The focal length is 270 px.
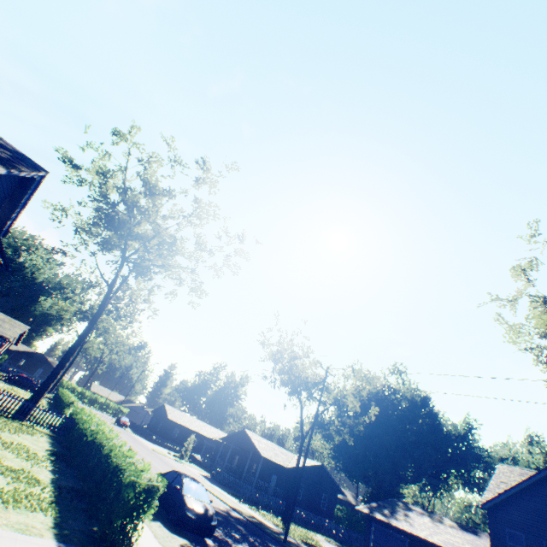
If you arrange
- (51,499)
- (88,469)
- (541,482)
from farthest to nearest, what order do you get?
(541,482) → (88,469) → (51,499)

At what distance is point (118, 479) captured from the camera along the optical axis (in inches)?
347

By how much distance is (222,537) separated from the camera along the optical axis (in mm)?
13352

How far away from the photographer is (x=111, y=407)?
75625mm

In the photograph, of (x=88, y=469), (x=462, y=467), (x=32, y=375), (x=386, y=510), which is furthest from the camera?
(x=32, y=375)

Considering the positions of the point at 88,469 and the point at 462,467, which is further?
the point at 462,467

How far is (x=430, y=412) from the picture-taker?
50.7 meters

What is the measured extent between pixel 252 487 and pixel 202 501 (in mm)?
24532

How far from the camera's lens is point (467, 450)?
47156 mm

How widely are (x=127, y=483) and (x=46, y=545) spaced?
205cm

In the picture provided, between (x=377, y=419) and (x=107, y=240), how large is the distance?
174ft

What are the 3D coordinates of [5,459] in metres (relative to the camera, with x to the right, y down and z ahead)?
(-10.52, 7.30, 10.73)

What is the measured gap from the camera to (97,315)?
22922mm

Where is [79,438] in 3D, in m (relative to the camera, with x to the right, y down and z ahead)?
(-11.26, 9.53, 15.84)

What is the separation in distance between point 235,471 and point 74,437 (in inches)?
1328

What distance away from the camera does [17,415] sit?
723 inches

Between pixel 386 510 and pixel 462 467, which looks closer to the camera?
pixel 386 510

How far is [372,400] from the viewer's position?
52.2 meters

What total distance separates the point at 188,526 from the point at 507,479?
90.6ft

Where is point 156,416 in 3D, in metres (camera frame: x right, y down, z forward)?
(-25.45, 31.23, 59.66)

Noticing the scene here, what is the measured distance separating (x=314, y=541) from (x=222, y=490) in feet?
33.9

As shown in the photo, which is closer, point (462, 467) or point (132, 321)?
point (132, 321)

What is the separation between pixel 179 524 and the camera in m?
11.3
